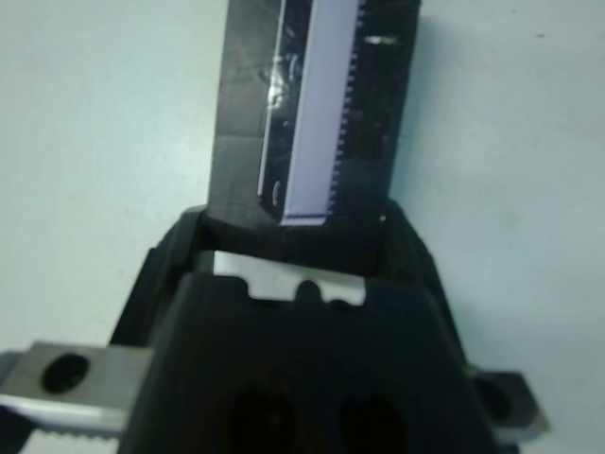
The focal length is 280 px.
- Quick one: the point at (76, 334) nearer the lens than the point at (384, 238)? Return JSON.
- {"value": false}
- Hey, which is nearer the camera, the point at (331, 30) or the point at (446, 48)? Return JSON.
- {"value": "point at (331, 30)"}
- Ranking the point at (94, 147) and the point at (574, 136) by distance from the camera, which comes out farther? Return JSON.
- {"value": "point at (94, 147)"}
